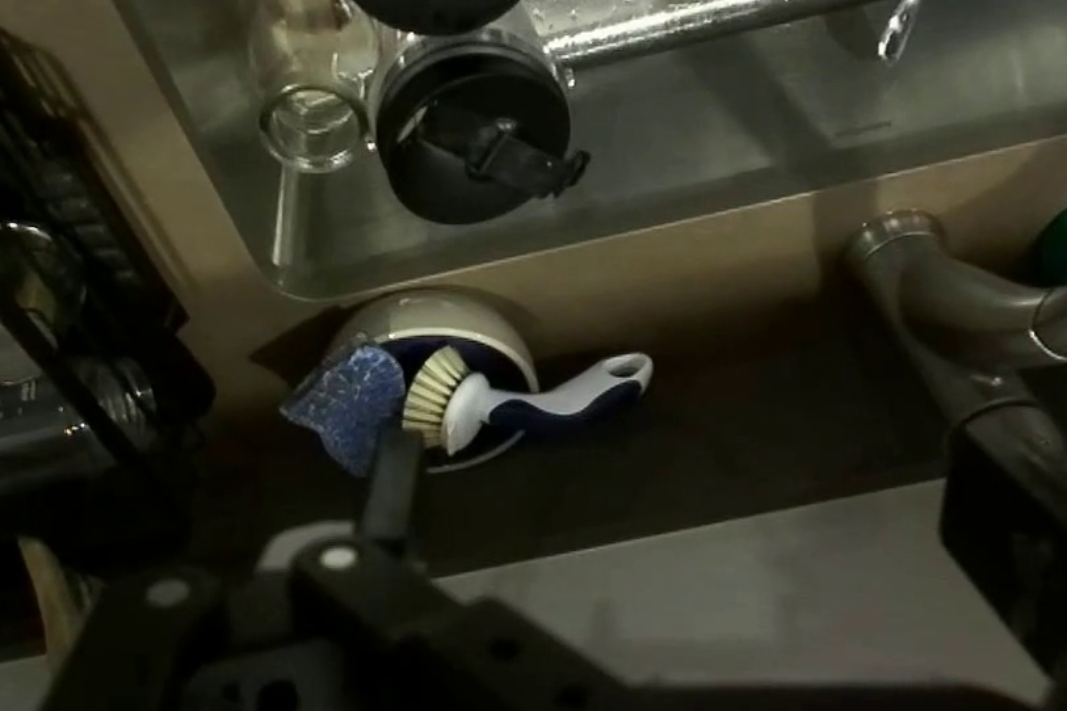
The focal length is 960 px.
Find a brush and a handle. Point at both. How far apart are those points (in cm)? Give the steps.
Brush: pixel (456, 402), depth ≈ 55.0 cm
Handle: pixel (549, 415), depth ≈ 56.0 cm
Difference across the image ≈ 5.4 cm
Depth difference = 56.0 - 55.0 = 1.0 cm
Straight-line distance = √(difference across the image² + depth difference²) = √(5.4² + 1.0²) = 5.5 cm
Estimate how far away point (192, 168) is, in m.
0.486
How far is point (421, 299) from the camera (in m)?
0.548
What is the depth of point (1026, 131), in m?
0.539
